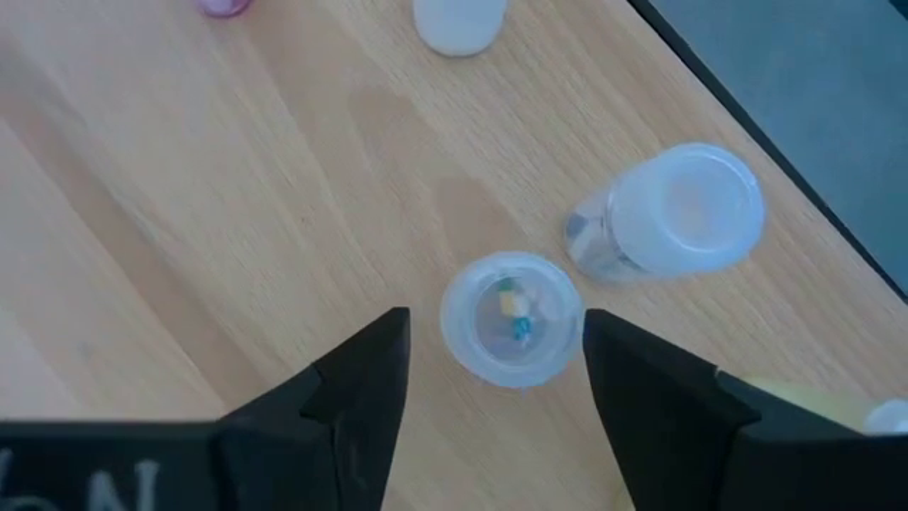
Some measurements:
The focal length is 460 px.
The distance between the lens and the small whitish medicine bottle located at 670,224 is 109 mm.
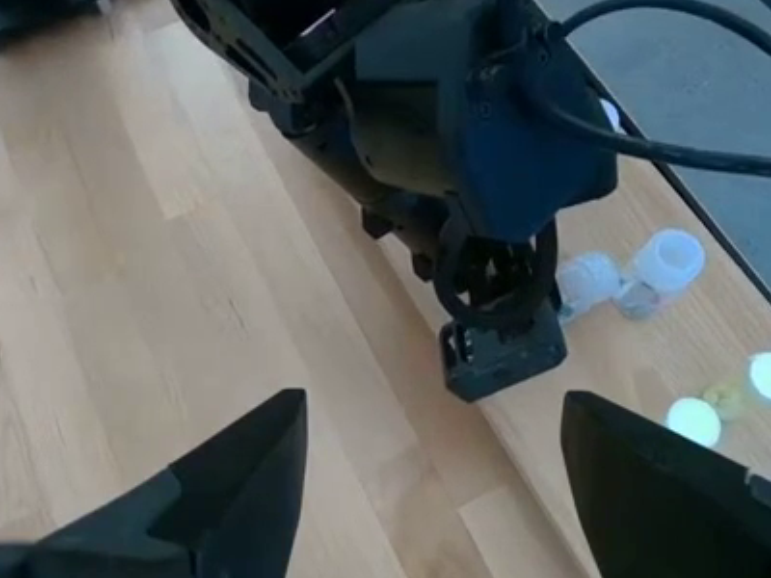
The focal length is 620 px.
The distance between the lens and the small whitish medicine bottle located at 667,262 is 343 mm.
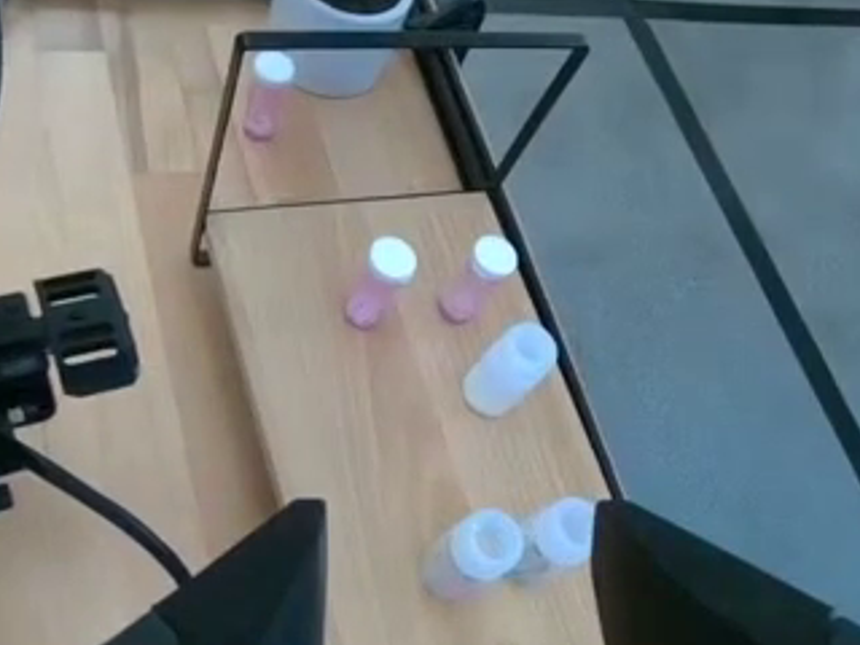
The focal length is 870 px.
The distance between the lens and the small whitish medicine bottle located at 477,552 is 415 mm.
